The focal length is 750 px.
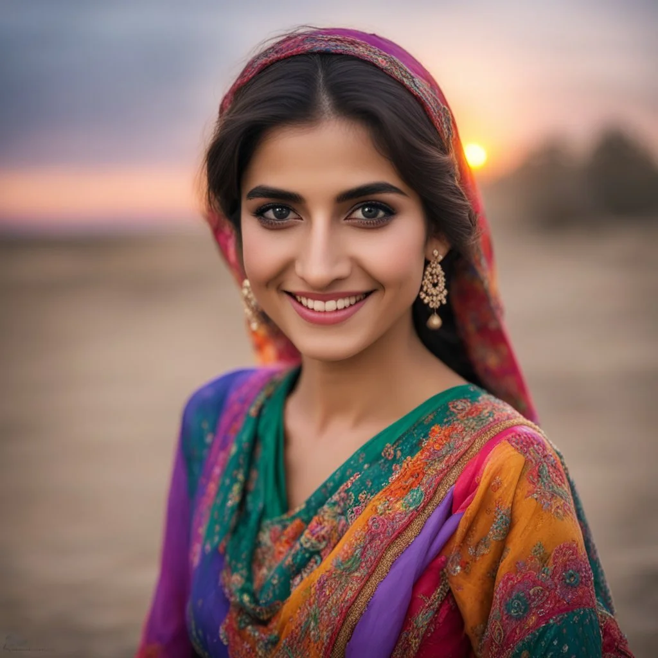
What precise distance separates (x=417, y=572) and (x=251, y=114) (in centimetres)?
91

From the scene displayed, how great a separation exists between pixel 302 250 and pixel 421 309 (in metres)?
0.40

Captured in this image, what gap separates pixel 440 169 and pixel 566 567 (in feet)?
2.50

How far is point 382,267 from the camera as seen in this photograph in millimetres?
1422

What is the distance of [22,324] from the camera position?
387 inches

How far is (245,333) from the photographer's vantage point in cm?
958

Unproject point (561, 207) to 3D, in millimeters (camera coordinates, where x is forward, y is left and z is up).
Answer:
(11953, -3685, 1922)

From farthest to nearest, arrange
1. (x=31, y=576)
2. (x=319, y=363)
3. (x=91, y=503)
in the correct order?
(x=91, y=503), (x=31, y=576), (x=319, y=363)

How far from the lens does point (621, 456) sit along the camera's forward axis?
5273 mm

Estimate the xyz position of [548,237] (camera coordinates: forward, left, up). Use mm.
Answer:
(12273, -3574, 1492)

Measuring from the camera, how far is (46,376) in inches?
312

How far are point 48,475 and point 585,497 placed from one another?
12.3 ft

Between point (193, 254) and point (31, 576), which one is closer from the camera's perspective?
point (31, 576)

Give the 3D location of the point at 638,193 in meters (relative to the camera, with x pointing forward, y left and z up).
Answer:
(11.90, -4.89, 2.15)

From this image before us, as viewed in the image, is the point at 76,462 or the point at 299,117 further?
the point at 76,462

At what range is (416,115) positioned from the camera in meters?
1.42

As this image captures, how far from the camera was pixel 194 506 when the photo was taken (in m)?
1.90

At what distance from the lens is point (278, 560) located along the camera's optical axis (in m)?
1.59

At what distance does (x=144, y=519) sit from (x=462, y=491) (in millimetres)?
3765

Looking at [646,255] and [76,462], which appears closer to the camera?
[76,462]

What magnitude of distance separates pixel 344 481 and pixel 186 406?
0.61 meters

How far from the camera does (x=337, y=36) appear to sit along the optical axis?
148 cm

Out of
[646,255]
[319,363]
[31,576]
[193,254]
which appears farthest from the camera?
[193,254]
